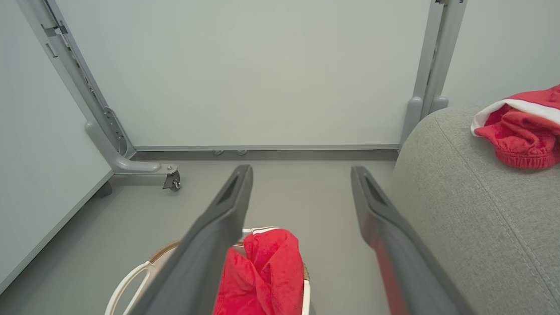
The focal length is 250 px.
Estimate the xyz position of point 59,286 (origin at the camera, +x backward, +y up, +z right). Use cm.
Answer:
(-60.0, -31.1, -53.3)

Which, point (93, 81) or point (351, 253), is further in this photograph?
point (93, 81)

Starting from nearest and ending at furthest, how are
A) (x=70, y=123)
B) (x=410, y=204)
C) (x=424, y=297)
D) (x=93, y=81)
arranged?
1. (x=424, y=297)
2. (x=410, y=204)
3. (x=70, y=123)
4. (x=93, y=81)

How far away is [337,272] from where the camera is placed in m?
0.54

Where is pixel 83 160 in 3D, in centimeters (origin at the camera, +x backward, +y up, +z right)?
(-71.2, -0.9, -55.6)

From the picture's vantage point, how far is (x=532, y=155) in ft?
0.78

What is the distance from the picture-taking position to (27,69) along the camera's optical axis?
56.2 cm

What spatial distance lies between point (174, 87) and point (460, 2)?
0.78m

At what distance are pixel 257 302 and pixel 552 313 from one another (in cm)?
35.8

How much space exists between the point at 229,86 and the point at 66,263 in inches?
25.12

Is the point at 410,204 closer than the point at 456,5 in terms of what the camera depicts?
Yes

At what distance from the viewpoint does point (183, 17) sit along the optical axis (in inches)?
24.61

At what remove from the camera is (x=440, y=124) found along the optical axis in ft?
1.27

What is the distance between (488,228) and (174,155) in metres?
0.95

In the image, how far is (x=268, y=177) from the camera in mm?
816

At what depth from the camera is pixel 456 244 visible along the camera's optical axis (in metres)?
0.27

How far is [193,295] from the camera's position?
0.06 meters
